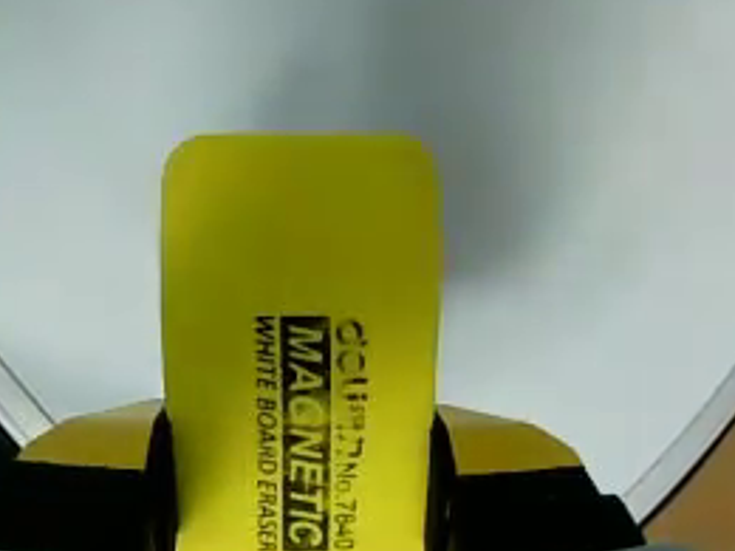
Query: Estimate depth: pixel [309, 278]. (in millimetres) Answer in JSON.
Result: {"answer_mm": 96}
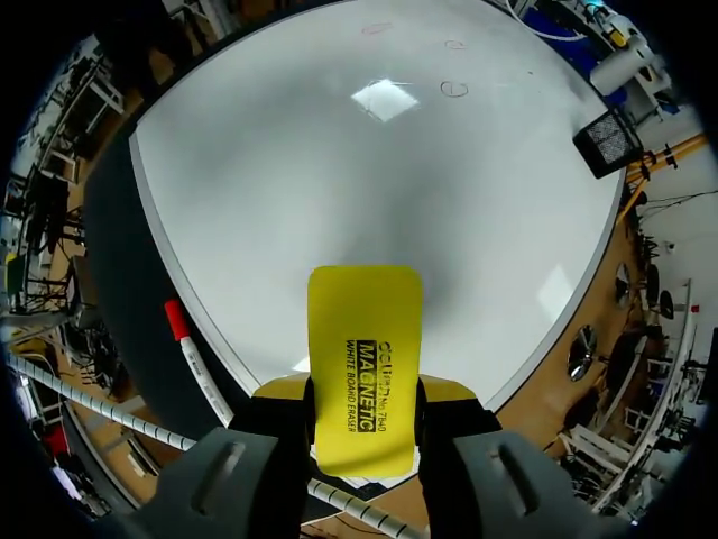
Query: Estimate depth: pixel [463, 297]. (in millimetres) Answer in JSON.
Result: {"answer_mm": 177}
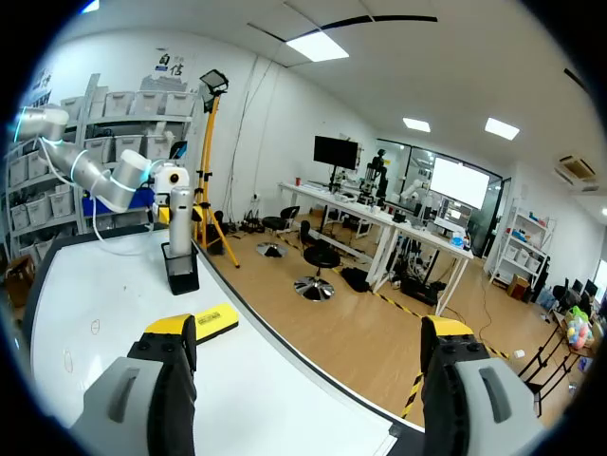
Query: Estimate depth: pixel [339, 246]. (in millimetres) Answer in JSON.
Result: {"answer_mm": 2582}
